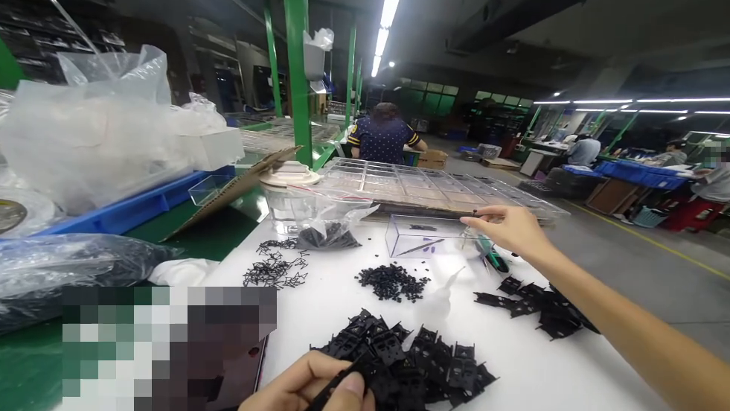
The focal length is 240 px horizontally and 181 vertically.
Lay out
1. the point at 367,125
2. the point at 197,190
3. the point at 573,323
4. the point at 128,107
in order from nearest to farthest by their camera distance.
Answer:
the point at 573,323
the point at 128,107
the point at 197,190
the point at 367,125

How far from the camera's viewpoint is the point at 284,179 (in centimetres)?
37.5

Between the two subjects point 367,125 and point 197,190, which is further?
point 367,125

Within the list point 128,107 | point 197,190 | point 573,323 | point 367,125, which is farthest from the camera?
point 367,125

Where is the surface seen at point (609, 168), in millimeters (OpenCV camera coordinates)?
(3007, -618, 2613)

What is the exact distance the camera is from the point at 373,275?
0.319 m

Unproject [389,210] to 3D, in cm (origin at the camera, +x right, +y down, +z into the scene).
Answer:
(5.8, 1.6, 53.5)

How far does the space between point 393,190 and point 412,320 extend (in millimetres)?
348

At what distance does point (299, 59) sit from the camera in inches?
23.66

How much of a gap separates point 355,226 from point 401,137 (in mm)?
1114

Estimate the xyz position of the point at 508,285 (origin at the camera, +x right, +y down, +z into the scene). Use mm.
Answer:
(212, 157, 317)

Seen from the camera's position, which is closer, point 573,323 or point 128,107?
point 573,323

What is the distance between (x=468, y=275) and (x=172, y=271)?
1.323 feet

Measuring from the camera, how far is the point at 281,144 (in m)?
1.209

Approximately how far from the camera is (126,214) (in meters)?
0.459

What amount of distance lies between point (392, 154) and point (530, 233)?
1198 millimetres

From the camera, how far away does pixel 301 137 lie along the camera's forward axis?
2.357 ft

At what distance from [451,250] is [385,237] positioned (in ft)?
0.394

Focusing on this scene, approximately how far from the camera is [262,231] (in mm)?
452

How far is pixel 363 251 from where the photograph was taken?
38.3cm

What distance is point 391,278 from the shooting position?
0.318m

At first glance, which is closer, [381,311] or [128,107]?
[381,311]

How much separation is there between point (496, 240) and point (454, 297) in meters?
0.115
